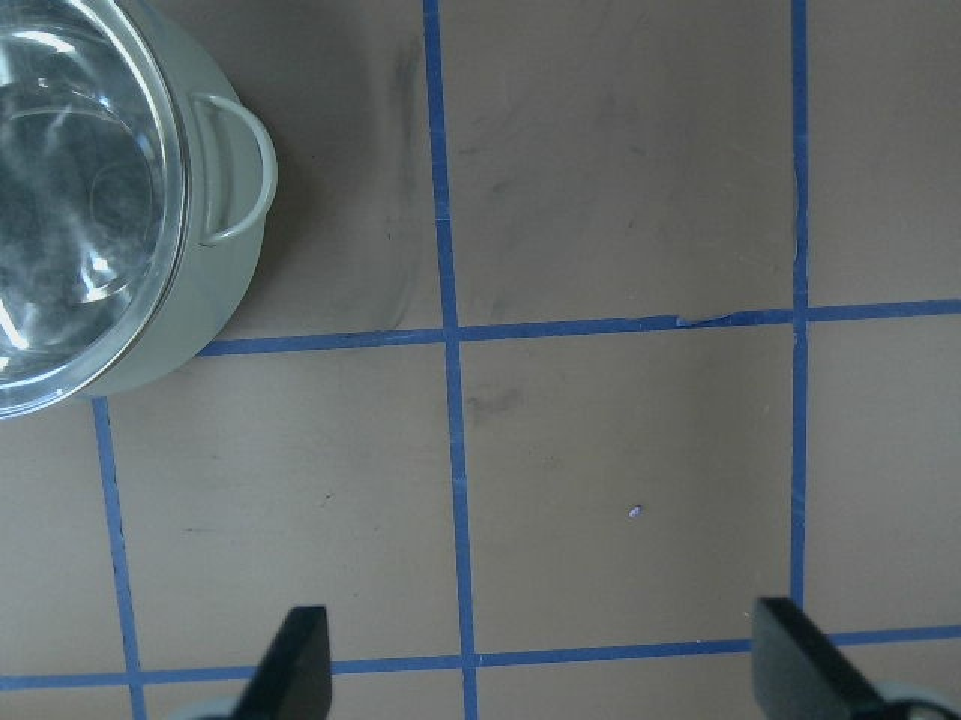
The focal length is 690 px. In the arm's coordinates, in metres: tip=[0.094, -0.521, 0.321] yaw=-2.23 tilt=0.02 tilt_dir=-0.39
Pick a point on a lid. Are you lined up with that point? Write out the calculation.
Lid: at (92, 156)
Where the gripper would land: (505, 408)
Gap right in the picture: about -0.248 m
Gap up in the picture: about 0.163 m
Picture right, in the arm's axes = (cos(yaw), sin(yaw)) = (cos(-2.23), sin(-2.23)) = (-0.612, -0.790)
Picture up, in the arm's axes = (-sin(yaw), cos(yaw)) = (0.790, -0.612)
Move = gap right * picture right + gap up * picture up = -0.248 * (-0.612, -0.790) + 0.163 * (0.790, -0.612) = (0.281, 0.096) m
New position = tip + move = (0.094, -0.521) + (0.281, 0.096) = (0.375, -0.425) m
Length of the move = sqrt(0.281^2 + 0.096^2) = 0.297 m
Lined up (within 0.02 m)? 0.297 >= 0.02, so no
